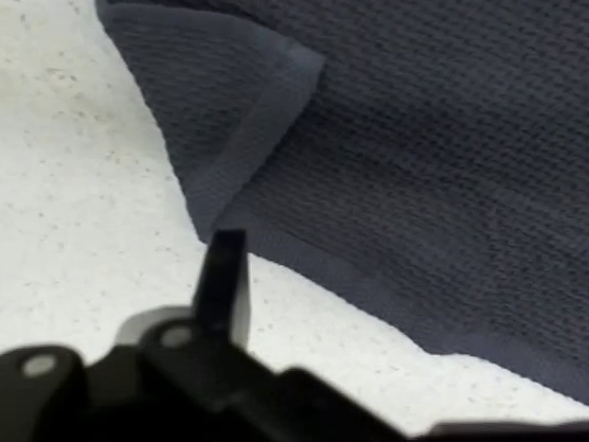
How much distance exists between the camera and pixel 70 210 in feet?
1.19

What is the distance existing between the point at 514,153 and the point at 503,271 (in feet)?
0.19

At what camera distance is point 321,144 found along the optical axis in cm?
30.3

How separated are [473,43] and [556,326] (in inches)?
5.41

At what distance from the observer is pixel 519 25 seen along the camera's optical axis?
25.7 centimetres

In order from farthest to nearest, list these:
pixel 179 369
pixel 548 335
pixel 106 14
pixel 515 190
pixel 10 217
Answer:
pixel 10 217 → pixel 548 335 → pixel 515 190 → pixel 106 14 → pixel 179 369

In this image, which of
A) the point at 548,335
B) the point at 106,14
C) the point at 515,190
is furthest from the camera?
the point at 548,335

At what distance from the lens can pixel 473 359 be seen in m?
0.36

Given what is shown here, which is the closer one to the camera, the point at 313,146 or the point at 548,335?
the point at 313,146

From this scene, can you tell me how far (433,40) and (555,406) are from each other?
19.4 centimetres

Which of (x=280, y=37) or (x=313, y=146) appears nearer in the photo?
(x=280, y=37)

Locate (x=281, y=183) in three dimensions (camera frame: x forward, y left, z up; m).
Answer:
(0.318, 0.005, 0.015)

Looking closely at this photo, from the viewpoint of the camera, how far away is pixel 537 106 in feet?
0.90

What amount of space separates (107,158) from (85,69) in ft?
0.14

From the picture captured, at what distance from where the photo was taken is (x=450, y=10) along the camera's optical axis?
25.9cm

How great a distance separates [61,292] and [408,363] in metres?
0.18

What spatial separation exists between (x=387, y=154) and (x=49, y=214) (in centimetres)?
16.7

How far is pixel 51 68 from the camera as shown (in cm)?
31.5

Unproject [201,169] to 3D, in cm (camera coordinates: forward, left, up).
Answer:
(30.5, 3.6, 2.1)

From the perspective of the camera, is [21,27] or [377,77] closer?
[377,77]

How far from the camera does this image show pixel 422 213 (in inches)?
12.28

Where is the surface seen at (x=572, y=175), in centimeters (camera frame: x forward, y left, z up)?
(28.9, -10.5, 1.7)

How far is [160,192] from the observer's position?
0.34 m
